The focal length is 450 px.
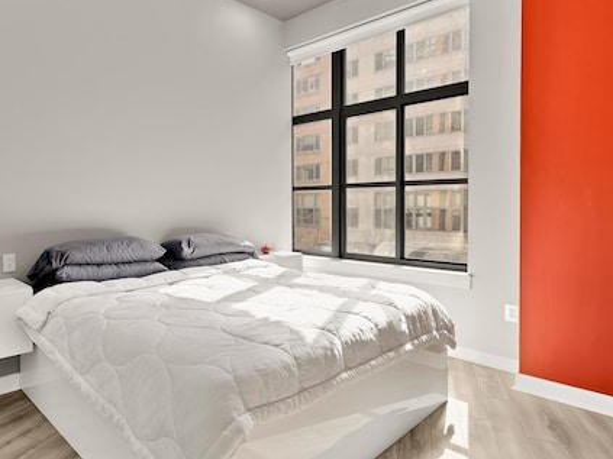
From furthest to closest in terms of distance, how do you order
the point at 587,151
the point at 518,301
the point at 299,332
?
1. the point at 518,301
2. the point at 587,151
3. the point at 299,332

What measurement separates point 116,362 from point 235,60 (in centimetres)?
302

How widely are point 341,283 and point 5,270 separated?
1954mm

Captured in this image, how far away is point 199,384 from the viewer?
1.29 metres

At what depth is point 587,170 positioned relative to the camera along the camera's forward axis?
104 inches

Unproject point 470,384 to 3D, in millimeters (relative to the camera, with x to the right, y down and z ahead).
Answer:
(953, 921, 2894)

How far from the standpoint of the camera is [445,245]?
3.64 metres

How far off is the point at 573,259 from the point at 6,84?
3.38m

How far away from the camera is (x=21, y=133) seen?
98.0 inches

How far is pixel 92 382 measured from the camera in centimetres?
161

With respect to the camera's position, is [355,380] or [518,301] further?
[518,301]

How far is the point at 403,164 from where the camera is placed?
3.76m

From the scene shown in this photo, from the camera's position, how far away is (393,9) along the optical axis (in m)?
3.56

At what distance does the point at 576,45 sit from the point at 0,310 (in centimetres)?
335

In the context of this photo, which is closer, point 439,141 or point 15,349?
point 15,349

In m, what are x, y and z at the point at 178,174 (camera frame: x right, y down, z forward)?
(-1.00, -0.43, 3.40)

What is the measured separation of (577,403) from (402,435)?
1.13m

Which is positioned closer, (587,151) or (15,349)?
(15,349)

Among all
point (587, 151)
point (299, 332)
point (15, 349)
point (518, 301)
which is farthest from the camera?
point (518, 301)

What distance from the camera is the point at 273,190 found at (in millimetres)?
4251

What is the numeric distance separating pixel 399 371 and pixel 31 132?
245 centimetres

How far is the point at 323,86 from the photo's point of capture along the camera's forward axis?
14.0 feet

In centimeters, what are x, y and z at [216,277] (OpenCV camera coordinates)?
(-55, 29, 270)
